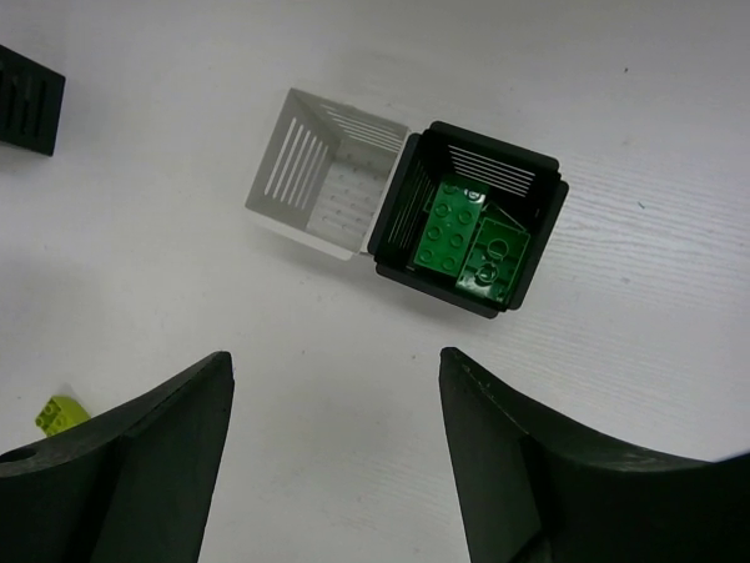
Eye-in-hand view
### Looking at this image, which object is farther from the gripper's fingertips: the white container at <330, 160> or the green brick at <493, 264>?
white container

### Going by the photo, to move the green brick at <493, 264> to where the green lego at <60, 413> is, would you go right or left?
left

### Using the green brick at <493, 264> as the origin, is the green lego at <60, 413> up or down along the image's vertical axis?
down

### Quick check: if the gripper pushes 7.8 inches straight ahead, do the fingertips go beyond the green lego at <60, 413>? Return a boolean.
true

